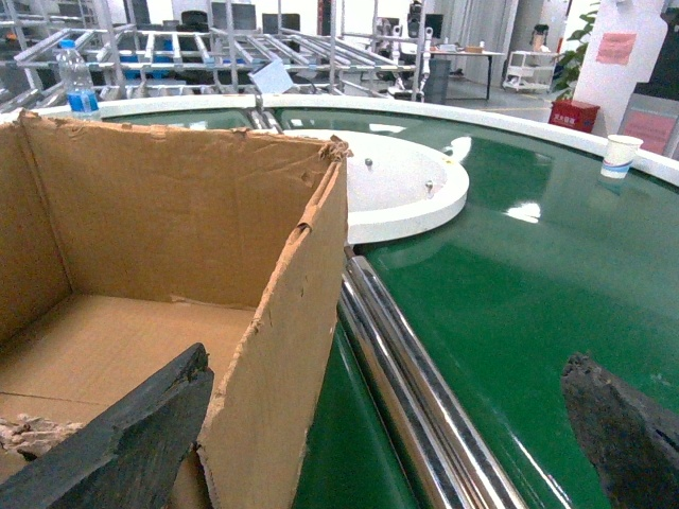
Side offset from my fingertips to the shiny metal rail near (482, 481)? -> Right 91 mm.
camera to the shiny metal rail near (482, 481) distance pls -> 318 mm.
In the picture from the camera on the wrist, what's the up/down difference between the shiny metal rail near (482, 481) and the gripper's direction line? -> Down 232 mm.
